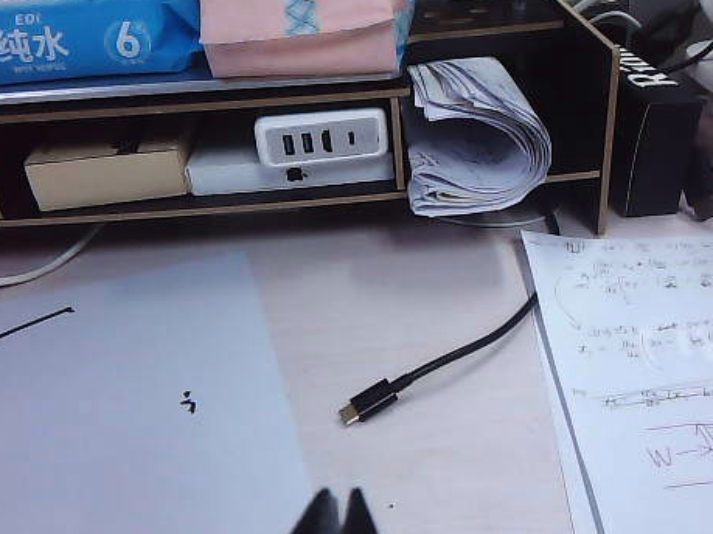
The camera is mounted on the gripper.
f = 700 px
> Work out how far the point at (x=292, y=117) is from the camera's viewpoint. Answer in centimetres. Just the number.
41.0
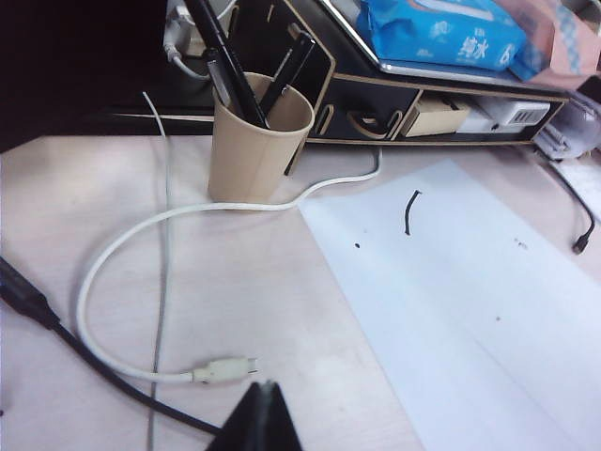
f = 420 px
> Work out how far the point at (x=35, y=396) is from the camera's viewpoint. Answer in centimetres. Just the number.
22.0
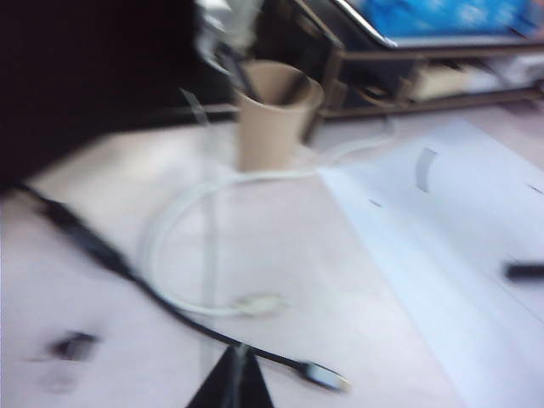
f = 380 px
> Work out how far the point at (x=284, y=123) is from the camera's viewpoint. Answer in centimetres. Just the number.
32.5
